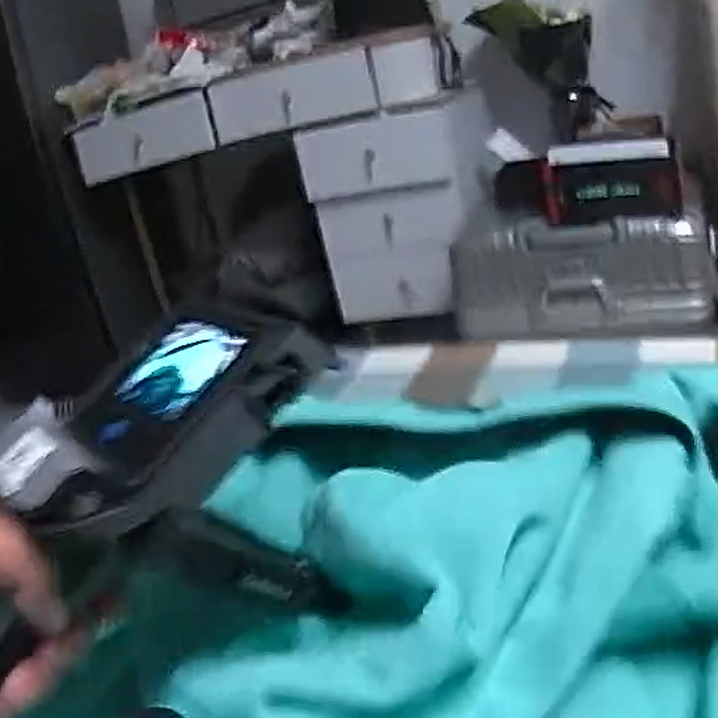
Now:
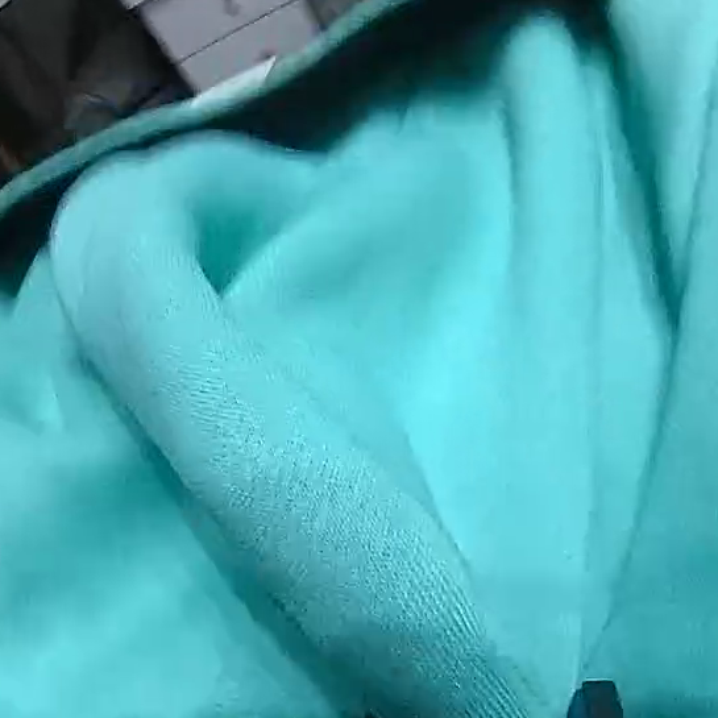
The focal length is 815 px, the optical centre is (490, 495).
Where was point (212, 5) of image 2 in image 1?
[374, 226]
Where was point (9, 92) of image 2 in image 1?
[177, 216]
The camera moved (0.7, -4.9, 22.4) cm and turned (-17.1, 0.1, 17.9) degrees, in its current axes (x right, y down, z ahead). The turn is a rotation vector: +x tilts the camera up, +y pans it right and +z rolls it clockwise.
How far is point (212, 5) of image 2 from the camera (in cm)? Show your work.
Match in image 1: (374, 226)
Lens distortion: too large to triangulate
Depth by eye ≈ 119.0 cm
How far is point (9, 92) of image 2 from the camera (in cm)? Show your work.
Match in image 1: (177, 216)
Lens distortion: too large to triangulate
Depth by eye ≈ 150.6 cm
